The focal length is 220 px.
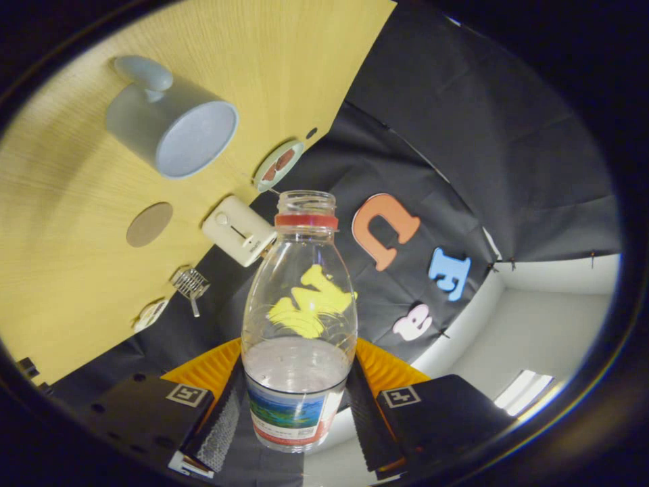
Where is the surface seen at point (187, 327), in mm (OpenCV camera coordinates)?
(-599, 430, 781)

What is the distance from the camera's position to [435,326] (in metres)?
1.171

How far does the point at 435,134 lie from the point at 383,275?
787mm

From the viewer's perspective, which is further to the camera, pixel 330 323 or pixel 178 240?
pixel 178 240

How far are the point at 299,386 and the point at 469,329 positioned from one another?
190.5 cm

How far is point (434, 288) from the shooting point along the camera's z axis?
111.8cm

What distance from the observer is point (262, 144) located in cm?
45.0

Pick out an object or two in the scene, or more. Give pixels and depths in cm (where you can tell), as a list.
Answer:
- bottle (299, 325): 9.1 cm
- wooden table (61, 223)

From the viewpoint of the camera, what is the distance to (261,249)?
519 mm

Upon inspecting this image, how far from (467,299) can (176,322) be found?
1.691 m

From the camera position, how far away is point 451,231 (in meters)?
1.079

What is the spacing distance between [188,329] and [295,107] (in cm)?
103.1

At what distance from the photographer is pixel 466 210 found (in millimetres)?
1063

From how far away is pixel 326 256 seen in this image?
0.337ft

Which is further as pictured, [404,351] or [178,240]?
[404,351]

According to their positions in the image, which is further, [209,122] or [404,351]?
[404,351]

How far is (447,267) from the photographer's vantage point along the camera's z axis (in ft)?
3.682

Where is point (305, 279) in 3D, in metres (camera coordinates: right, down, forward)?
(-0.008, 0.018, 0.096)
